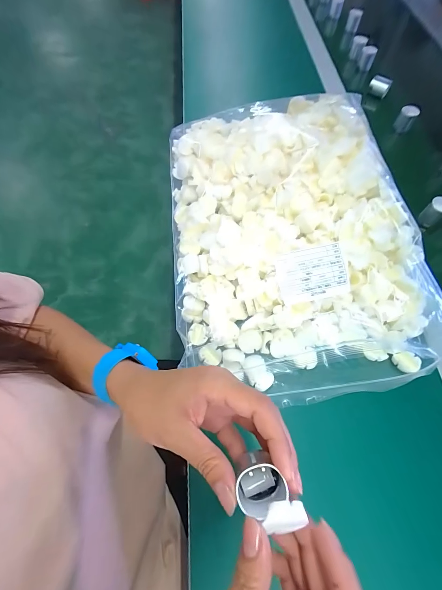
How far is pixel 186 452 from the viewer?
0.597 feet

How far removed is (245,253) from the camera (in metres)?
0.345

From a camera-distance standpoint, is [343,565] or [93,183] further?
[93,183]

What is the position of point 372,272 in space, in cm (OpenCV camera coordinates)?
(17.7, -2.7, 33.1)

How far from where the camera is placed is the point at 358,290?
337 mm

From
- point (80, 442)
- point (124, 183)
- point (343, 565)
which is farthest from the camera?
point (124, 183)

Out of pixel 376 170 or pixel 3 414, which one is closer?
pixel 3 414

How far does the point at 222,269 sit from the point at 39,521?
270 millimetres

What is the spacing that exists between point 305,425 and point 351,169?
0.376 metres

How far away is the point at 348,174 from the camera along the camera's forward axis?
0.358 meters

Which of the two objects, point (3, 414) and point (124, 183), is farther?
point (124, 183)

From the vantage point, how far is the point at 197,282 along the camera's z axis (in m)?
0.350

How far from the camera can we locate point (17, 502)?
0.167m

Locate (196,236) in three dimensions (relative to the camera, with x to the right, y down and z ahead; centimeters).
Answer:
(-3.2, -7.7, 37.4)

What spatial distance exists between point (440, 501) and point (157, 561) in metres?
0.345

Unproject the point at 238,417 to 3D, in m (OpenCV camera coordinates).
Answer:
(0.013, 0.093, 0.216)

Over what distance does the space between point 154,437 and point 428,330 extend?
322 millimetres

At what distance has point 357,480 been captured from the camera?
38.2cm

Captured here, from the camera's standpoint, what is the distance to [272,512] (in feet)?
0.518

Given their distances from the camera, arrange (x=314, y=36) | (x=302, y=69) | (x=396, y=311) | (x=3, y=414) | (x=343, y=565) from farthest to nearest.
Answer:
(x=302, y=69) > (x=314, y=36) > (x=396, y=311) > (x=3, y=414) > (x=343, y=565)

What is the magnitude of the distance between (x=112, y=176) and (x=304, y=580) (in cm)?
180.5

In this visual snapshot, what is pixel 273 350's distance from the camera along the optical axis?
0.322m

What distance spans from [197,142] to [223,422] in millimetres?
392
